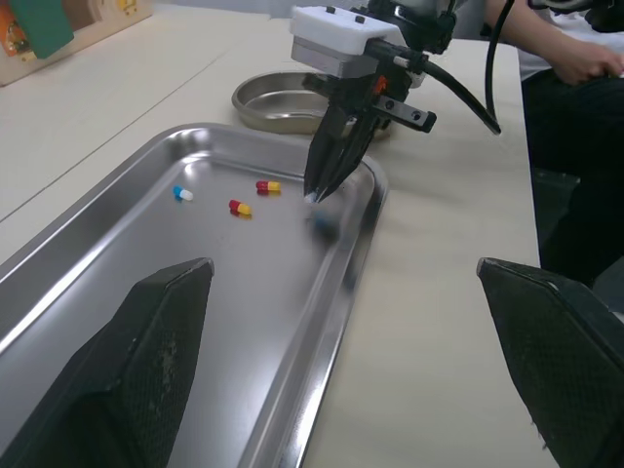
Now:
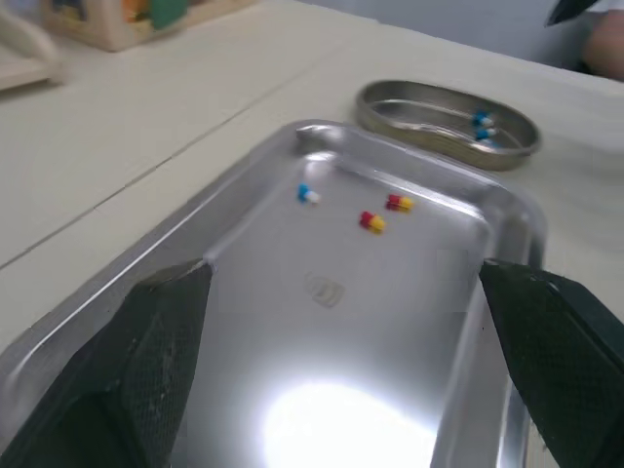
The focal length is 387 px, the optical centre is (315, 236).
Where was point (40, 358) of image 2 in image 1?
out of view
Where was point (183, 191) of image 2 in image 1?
[66, 210]
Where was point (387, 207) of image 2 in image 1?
[258, 193]
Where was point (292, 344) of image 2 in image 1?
hidden
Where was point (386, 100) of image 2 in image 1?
[265, 94]
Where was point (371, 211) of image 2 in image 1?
[239, 198]
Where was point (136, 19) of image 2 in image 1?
[17, 51]
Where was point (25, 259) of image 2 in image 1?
out of view
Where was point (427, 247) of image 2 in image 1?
[289, 222]
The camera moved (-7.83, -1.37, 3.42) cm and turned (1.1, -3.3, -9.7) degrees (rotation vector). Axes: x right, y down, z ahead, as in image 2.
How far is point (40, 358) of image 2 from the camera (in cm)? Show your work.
In image 1: out of view, so can't triangulate
Depth by eye ≈ 16.1 cm
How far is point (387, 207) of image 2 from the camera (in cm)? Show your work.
In image 1: (258, 193)
Lens distortion: small
Without the rotation = (258, 193) rotated by (-1.1, 3.3, 9.7) degrees = (288, 194)
Shift in x = 288 − 387 = -99 px
Pixels from centre = 288 − 315 = -27 px
Depth = (focal length × move right − pixels from centre × move ahead) / shift = (387 × (-7.83) − (-27) × 3.42) / (-99) = (-3030.21 − (-92.34)) / (-99) = -2937.87 / (-99) = 29.7 cm
